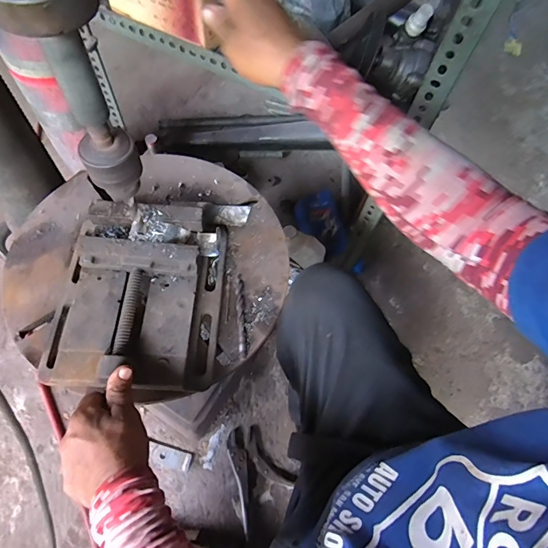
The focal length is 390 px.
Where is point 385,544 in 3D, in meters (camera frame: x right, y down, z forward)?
(0.092, 0.222, 0.319)

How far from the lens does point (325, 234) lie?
1.021 meters

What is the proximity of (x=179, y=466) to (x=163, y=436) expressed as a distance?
6.9 centimetres

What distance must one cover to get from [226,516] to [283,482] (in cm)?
12.9

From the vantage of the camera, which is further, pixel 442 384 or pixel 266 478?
pixel 442 384

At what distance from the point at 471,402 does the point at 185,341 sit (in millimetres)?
772

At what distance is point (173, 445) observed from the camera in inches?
32.69

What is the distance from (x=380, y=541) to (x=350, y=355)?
20.1 centimetres

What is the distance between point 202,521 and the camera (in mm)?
771

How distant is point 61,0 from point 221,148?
3.213ft

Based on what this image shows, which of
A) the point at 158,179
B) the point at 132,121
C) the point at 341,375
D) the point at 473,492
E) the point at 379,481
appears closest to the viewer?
the point at 473,492

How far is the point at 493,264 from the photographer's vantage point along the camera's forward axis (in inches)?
12.46

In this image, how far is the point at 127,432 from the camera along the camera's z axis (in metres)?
0.370

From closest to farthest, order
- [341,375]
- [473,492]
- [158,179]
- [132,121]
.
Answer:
1. [473,492]
2. [341,375]
3. [158,179]
4. [132,121]

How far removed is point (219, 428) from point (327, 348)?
0.474m

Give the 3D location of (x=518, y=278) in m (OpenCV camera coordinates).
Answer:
(0.185, 0.003, 0.293)

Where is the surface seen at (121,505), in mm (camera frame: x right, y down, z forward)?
(-126, 191, 321)

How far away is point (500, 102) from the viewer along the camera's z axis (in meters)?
1.396

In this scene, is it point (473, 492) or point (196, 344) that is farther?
point (196, 344)

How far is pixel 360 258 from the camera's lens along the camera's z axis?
1.000 m

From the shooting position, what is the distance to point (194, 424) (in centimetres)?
78.9

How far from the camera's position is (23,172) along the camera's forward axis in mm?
562

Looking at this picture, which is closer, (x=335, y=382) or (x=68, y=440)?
(x=68, y=440)
